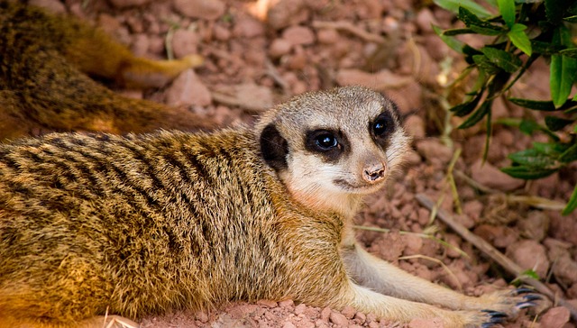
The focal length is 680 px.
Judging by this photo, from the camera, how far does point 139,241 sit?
8.79ft

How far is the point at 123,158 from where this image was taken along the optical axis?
2857mm

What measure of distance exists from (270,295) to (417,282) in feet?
2.75

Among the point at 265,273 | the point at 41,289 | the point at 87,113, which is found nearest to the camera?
the point at 41,289

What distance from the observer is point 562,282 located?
11.8 feet

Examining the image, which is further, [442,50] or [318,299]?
[442,50]

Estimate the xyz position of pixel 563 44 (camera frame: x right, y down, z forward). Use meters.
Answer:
(1.20, -0.52, 2.96)

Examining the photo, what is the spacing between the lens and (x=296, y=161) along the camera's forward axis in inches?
117

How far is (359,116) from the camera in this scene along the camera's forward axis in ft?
9.69

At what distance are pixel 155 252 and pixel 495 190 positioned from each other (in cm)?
234

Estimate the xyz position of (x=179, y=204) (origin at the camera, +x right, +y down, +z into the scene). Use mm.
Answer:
(-455, 168, 2834)

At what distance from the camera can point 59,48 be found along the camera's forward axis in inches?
156

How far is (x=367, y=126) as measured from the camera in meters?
2.95

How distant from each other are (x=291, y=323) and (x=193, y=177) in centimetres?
75

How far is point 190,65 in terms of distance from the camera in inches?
174

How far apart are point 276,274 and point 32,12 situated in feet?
7.34

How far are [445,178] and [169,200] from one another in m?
2.01

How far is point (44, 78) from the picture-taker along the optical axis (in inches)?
142

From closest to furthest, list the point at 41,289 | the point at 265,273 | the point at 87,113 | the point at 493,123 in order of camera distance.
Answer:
1. the point at 41,289
2. the point at 265,273
3. the point at 87,113
4. the point at 493,123

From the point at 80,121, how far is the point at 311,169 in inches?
53.1

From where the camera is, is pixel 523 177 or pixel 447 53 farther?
pixel 447 53

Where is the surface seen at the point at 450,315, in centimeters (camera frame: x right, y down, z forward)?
(76, 71, 317)
